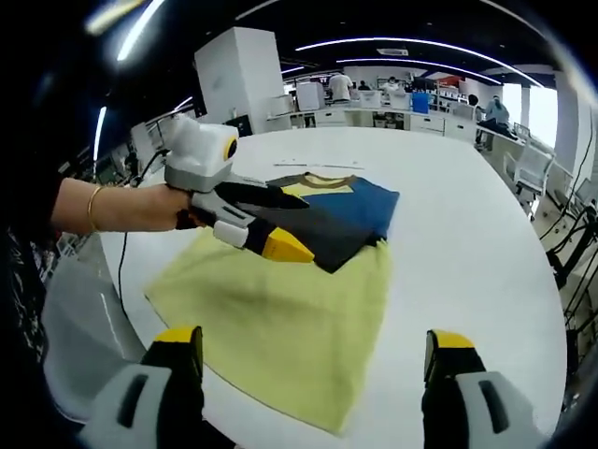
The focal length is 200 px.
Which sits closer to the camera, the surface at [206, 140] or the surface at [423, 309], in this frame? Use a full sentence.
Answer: Comparing the surface at [206, 140] and the surface at [423, 309], the smaller distance from the camera belongs to the surface at [206, 140].
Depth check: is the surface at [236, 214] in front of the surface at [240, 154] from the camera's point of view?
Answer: Yes
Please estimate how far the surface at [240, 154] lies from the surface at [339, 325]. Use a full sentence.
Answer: From the surface at [240, 154] to the surface at [339, 325] it is 34.2 inches.
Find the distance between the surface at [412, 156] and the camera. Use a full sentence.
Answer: The surface at [412, 156] lies at roughly 20.4 inches from the camera.
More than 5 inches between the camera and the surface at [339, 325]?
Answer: Yes
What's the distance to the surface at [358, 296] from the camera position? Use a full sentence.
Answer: The surface at [358, 296] lies at roughly 8.3 inches from the camera.
